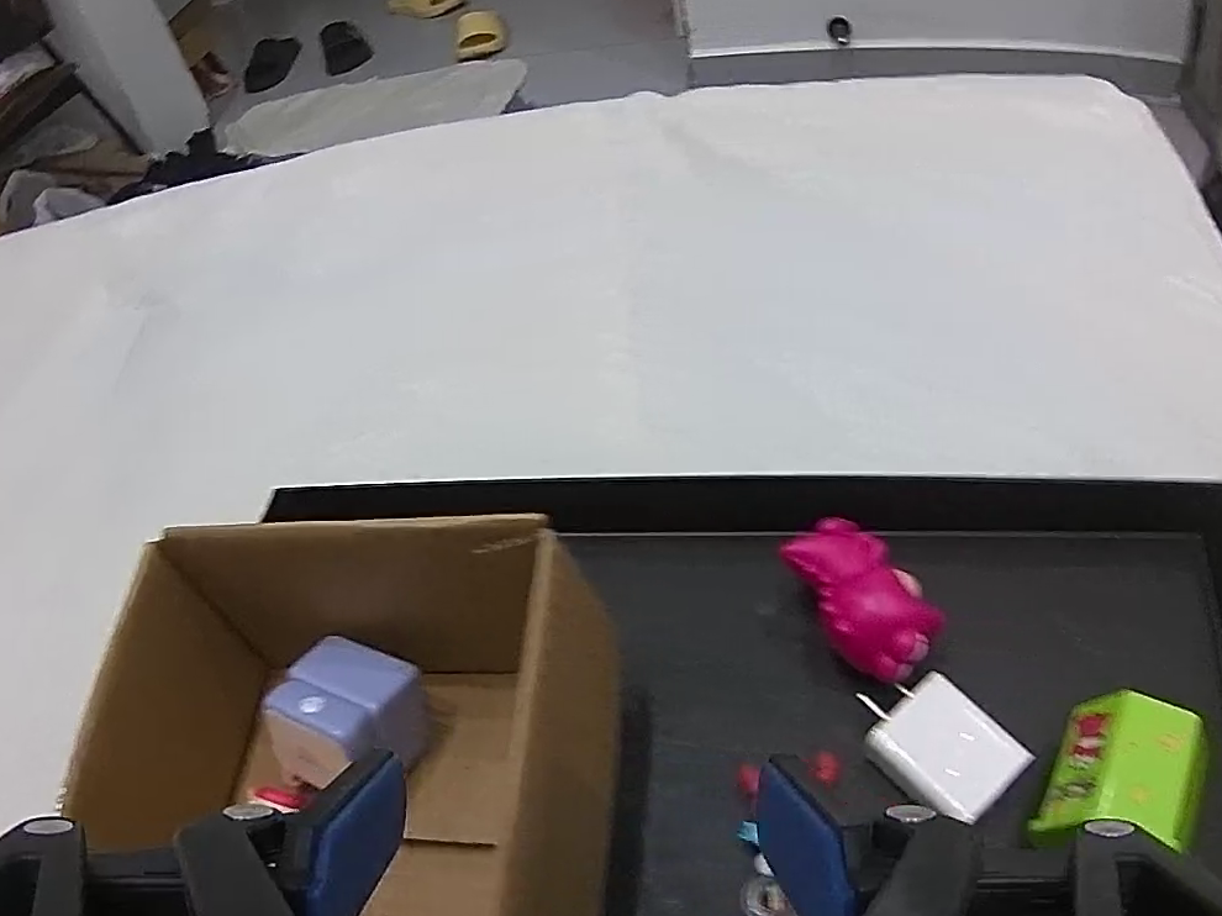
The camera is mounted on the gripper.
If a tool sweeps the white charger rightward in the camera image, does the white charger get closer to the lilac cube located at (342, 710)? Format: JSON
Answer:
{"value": "no"}
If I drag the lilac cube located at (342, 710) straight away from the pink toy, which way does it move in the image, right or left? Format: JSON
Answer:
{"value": "left"}
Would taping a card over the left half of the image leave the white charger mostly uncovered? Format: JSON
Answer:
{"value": "yes"}
